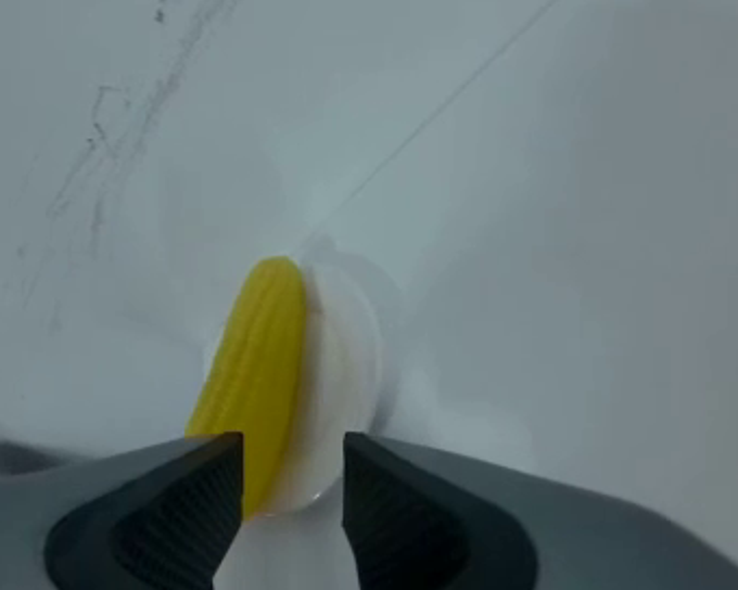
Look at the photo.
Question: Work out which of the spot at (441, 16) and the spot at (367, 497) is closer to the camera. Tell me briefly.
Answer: The spot at (367, 497) is closest.

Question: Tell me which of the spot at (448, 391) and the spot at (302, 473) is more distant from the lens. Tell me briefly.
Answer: The more distant is the spot at (302, 473).

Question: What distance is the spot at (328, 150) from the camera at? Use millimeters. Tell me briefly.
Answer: That's 214 millimeters.

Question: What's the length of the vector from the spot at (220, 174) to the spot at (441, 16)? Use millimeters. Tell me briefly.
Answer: That's roughly 184 millimeters.

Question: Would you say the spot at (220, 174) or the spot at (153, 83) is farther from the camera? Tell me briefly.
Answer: It would be the spot at (220, 174).

